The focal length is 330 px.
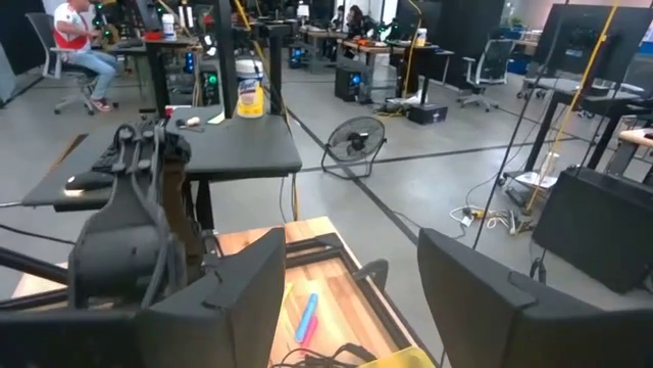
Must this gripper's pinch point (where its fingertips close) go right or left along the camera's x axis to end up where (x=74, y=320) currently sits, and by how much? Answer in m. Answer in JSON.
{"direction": "left", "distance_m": 0.036}

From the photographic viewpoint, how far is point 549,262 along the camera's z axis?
2.190m

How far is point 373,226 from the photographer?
2.488 meters

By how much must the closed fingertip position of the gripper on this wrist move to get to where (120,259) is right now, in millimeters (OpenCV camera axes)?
(-171, 40, 151)

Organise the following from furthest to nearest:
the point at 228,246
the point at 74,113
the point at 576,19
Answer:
the point at 74,113 → the point at 576,19 → the point at 228,246

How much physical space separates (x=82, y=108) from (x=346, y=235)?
4136 millimetres

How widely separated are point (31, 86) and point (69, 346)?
6.652m

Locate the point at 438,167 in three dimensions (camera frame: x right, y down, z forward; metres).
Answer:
(1.212, -0.199, 3.463)

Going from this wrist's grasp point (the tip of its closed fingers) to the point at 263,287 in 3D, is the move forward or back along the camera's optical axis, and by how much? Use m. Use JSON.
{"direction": "back", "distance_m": 0.034}

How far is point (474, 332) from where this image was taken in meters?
0.075

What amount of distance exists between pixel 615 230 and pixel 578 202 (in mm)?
240

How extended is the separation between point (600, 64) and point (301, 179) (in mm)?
2347

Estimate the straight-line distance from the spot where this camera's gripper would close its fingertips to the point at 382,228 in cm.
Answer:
242.9

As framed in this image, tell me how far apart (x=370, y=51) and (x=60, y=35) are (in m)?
4.006

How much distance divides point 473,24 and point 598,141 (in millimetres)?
2971

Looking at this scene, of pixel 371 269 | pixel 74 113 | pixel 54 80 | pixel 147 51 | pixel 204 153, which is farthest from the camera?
pixel 54 80

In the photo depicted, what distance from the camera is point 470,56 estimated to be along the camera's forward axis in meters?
4.999

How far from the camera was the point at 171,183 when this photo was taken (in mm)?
519

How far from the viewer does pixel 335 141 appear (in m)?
3.036

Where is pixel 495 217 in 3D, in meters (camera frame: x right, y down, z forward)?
(1.398, 0.252, 2.661)

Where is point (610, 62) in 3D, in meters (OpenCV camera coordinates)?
(1.874, -0.801, 2.125)

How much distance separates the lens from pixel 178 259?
28.9cm

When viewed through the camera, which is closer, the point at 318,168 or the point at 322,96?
the point at 318,168

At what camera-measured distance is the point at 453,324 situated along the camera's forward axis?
0.279ft

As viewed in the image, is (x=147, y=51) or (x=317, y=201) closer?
(x=317, y=201)

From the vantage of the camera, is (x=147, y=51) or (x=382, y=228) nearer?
(x=382, y=228)

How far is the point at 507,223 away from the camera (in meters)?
2.593
